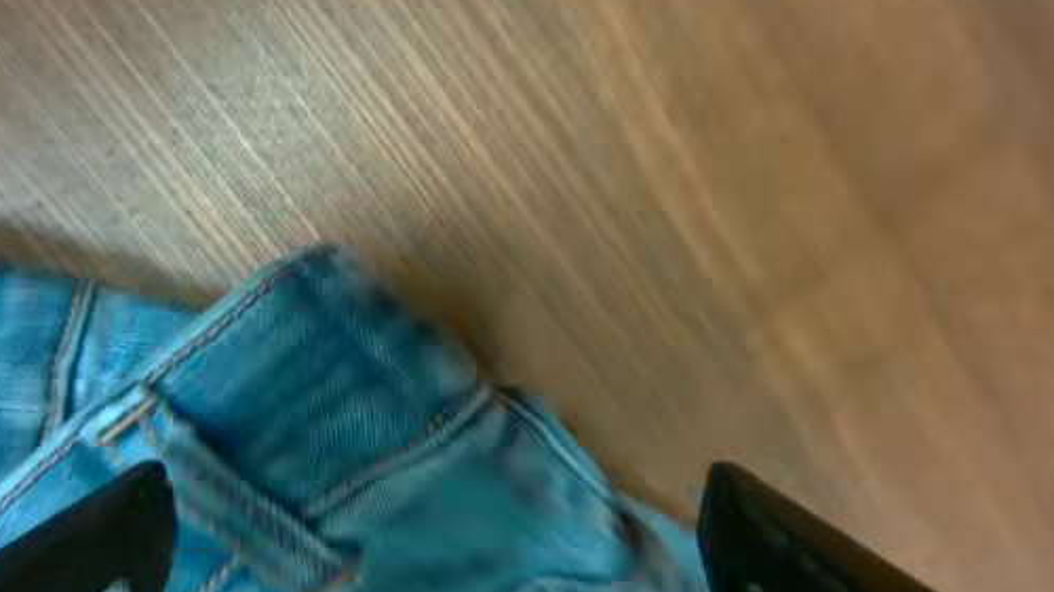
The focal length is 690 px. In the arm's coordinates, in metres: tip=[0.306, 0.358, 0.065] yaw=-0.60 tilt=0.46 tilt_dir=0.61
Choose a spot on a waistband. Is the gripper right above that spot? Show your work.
Waistband: at (296, 443)
Where the gripper would land: (393, 392)
Gap right in the picture ~ -0.022 m
Gap up in the picture ~ -0.012 m
Picture right, in the arm's axes = (cos(yaw), sin(yaw)) = (cos(-0.60), sin(-0.60)) = (0.825, -0.565)
Picture up, in the arm's axes = (-sin(yaw), cos(yaw)) = (0.565, 0.825)
Move = gap right * picture right + gap up * picture up = -0.022 * (0.825, -0.565) + (-0.012) * (0.565, 0.825) = (-0.025, 0.003) m
New position = tip + move = (0.306, 0.358) + (-0.025, 0.003) = (0.281, 0.361) m
Distance to move = sqrt((-0.025)**2 + 0.003**2) = 0.025 m
Lined up (within 0.02 m)? 0.025 >= 0.02, so no
